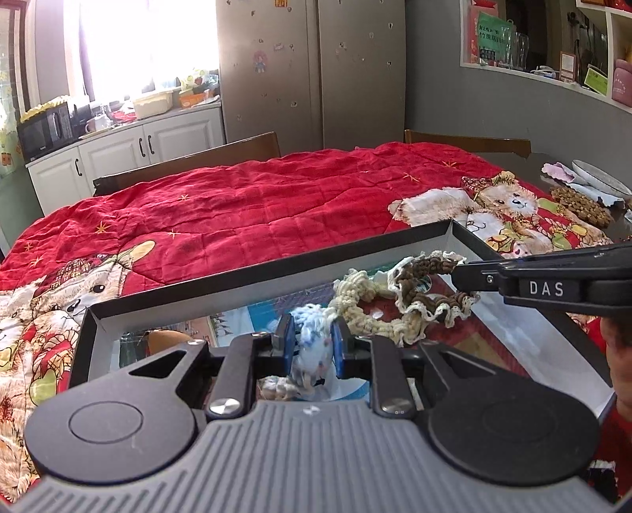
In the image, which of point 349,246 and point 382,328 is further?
point 349,246

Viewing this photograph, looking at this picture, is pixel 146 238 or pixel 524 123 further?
pixel 524 123

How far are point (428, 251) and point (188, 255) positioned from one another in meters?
0.239

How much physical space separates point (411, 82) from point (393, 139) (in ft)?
1.129

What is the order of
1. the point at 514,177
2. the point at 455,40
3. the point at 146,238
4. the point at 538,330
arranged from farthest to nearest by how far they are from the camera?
the point at 455,40 → the point at 514,177 → the point at 146,238 → the point at 538,330

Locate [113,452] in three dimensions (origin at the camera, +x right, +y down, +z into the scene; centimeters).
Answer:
(-3.9, 4.0, 3.7)

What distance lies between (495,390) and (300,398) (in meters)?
0.109

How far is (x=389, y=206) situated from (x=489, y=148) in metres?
0.616

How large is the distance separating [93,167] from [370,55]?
5.402ft

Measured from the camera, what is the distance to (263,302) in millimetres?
218

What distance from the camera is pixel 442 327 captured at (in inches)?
7.57

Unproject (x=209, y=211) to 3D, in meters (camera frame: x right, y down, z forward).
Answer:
(-0.134, -0.051, 0.366)

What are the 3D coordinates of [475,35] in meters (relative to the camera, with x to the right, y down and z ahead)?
(0.678, -0.895, 0.831)

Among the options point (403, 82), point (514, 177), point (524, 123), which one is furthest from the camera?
point (403, 82)

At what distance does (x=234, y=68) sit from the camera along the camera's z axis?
105.0 cm

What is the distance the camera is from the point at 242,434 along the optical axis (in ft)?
0.164

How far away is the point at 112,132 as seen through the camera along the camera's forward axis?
1.287m

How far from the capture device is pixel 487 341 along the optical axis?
177 millimetres

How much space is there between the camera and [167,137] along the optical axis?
4.666 ft

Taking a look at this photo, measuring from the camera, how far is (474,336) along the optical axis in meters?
0.183

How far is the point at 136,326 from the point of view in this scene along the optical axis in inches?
7.48

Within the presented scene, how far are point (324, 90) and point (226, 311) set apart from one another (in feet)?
4.198

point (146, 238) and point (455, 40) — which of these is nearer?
point (146, 238)
